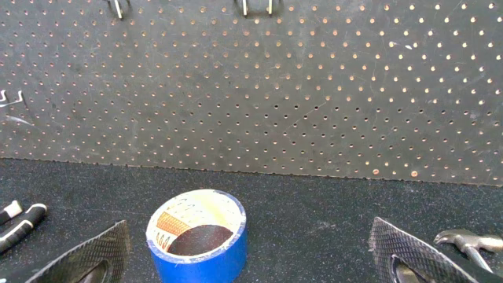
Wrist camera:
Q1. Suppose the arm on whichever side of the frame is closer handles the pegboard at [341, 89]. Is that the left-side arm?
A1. no

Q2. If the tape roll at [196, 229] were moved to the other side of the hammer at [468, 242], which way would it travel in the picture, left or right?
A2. right

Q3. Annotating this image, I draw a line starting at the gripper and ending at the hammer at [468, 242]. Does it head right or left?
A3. right

